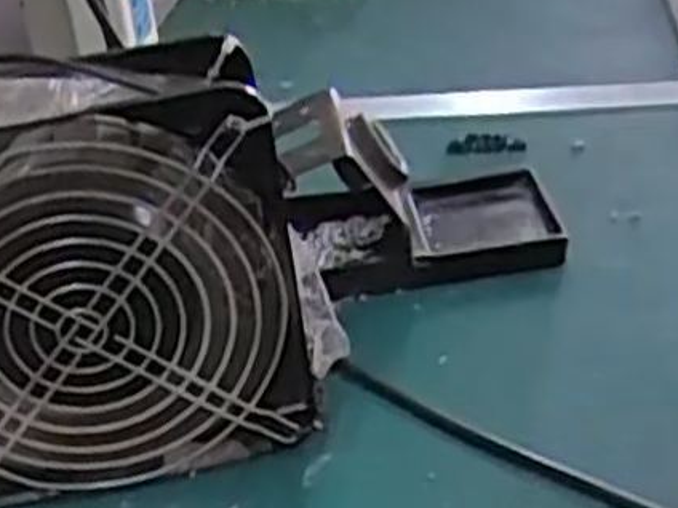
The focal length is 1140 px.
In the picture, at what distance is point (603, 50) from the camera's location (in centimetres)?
75.6

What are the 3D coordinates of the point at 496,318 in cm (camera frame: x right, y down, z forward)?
(6.7, 2.8, 49.3)

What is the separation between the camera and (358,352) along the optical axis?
1.533ft

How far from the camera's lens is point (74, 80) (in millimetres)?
355

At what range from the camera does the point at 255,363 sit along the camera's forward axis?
0.401 metres

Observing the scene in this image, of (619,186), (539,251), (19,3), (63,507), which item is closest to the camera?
(63,507)

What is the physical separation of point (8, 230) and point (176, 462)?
0.112 m

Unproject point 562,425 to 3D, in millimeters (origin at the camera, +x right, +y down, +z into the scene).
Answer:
(81, 63, 422)

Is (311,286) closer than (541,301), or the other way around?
(311,286)

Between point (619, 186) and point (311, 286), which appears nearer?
point (311, 286)

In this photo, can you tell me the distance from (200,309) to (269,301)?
0.079ft

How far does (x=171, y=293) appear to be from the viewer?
383 millimetres

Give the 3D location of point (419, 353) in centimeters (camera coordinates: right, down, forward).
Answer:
(3.3, 4.1, 47.2)

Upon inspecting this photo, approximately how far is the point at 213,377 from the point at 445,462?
8.9cm

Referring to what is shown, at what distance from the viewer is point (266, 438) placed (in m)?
0.424

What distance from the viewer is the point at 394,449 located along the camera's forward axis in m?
0.422

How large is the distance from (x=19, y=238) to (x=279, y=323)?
94 millimetres

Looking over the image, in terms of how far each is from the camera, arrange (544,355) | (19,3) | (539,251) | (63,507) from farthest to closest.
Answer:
1. (19,3)
2. (539,251)
3. (544,355)
4. (63,507)

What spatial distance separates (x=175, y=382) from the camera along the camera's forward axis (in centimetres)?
39.8

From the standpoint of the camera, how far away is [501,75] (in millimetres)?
833

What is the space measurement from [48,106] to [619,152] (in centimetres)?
35.3

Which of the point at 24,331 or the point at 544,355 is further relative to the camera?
the point at 544,355

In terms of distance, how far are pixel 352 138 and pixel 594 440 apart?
0.161 m
